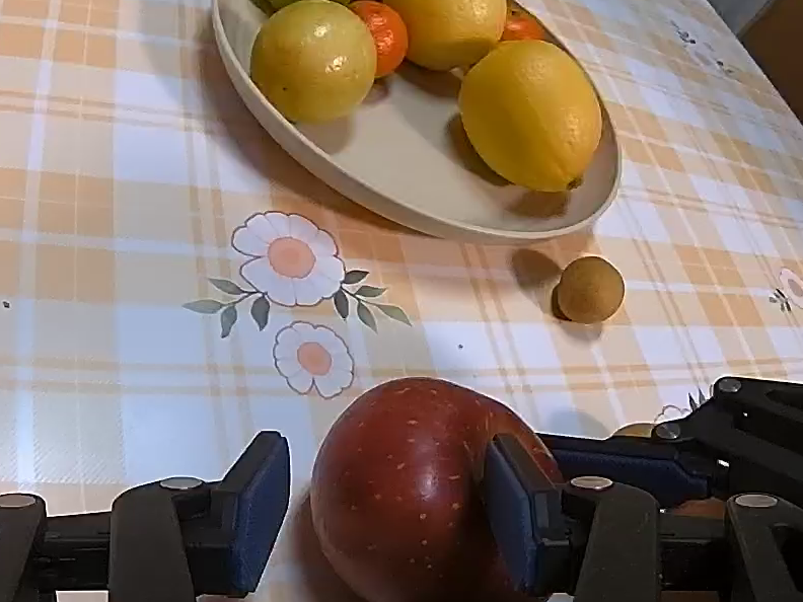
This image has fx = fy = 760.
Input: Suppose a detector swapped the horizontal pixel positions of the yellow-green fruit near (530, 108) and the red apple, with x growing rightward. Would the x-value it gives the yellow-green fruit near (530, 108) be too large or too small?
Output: too small
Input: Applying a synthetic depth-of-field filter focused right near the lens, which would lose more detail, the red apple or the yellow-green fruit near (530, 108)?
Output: the yellow-green fruit
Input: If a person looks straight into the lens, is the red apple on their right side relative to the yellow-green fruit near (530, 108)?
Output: yes
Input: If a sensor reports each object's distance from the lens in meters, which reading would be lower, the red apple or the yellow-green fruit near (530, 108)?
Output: the red apple
